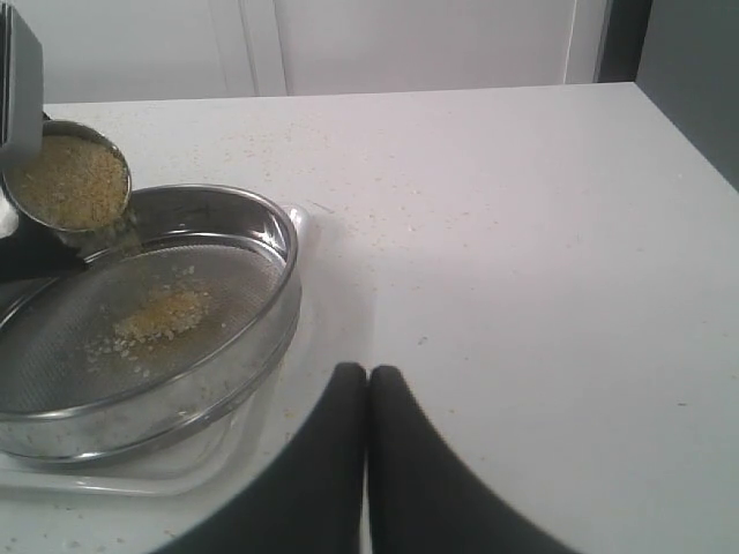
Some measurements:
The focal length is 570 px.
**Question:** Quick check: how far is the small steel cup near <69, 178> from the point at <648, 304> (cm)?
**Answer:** 36.1 cm

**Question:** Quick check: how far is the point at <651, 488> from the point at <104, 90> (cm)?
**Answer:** 81.2 cm

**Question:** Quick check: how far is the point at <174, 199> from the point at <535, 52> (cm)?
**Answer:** 55.7 cm

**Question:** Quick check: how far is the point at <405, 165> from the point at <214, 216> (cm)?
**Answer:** 20.9 cm

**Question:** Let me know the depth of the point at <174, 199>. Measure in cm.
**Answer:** 41.3 cm

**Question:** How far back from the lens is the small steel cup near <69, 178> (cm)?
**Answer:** 31.0 cm

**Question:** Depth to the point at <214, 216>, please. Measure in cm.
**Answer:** 42.2 cm

